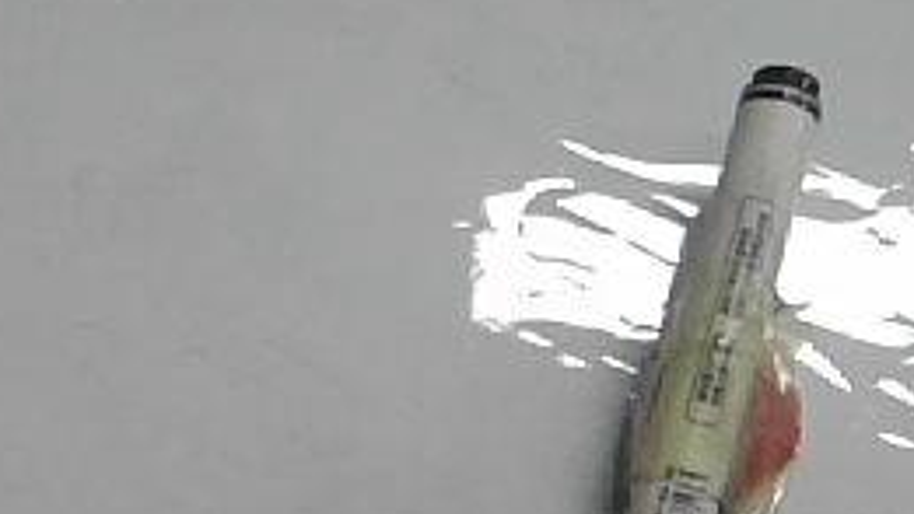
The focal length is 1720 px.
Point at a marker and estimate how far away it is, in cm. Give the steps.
Location: (719, 407)
Edges: (631, 425), (797, 452)
Size in the image = sqrt((797 - 631)**2 + (452 - 425)**2) = 168 px
Real size ~ 3.1 cm
Depth = focal length * real size / size in the image = 1720 * 3.1 / 168 = 31.7 cm
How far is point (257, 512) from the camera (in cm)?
30.9
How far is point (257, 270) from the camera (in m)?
0.326
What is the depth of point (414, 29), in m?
0.348
